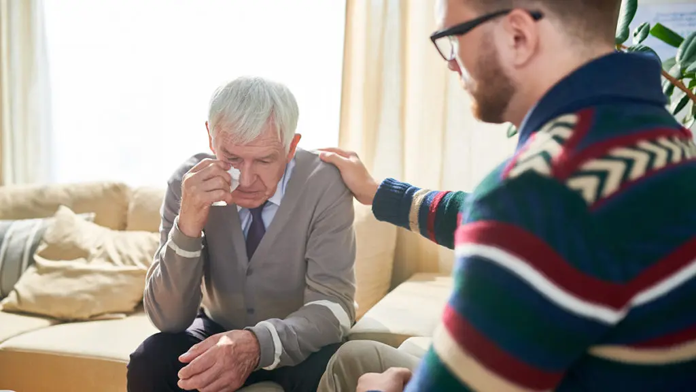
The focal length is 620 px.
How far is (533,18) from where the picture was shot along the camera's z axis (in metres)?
0.83

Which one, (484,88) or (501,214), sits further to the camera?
(484,88)

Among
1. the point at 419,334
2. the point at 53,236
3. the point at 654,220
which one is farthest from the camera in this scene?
the point at 53,236

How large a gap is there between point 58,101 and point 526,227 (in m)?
3.33

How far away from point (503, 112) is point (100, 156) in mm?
2966

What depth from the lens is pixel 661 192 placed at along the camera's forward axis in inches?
26.7

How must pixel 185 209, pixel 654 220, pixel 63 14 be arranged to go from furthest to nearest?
1. pixel 63 14
2. pixel 185 209
3. pixel 654 220

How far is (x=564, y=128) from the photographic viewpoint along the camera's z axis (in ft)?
2.38

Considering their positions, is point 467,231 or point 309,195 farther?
point 309,195

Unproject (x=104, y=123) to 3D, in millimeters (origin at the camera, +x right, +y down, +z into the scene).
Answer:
(-1326, -394, 3371)

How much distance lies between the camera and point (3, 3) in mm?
3332

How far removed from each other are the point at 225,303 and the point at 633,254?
1249mm

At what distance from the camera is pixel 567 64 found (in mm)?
829

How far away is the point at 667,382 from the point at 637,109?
1.05 ft

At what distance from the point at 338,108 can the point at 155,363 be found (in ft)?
5.93

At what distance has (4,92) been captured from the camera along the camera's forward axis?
338 cm

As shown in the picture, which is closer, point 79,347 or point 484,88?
point 484,88

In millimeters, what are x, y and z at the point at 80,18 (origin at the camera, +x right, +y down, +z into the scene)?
(-1436, -954, 3324)

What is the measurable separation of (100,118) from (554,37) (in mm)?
3024

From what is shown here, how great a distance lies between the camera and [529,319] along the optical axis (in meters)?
0.67

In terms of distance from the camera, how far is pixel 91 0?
130 inches

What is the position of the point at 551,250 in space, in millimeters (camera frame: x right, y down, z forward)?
(217, 58, 660)

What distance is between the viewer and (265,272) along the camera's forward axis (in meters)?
1.67
